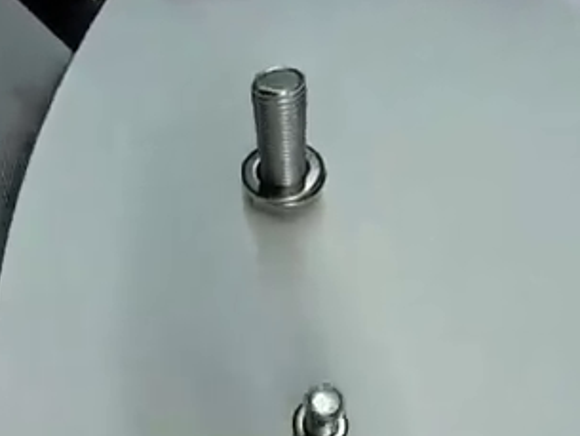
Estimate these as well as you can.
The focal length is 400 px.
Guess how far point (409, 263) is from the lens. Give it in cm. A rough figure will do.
17 cm
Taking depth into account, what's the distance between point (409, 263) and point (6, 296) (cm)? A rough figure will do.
20 cm
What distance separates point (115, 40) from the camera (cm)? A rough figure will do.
31 cm
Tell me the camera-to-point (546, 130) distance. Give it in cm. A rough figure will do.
23 cm
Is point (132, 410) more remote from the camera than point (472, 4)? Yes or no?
no
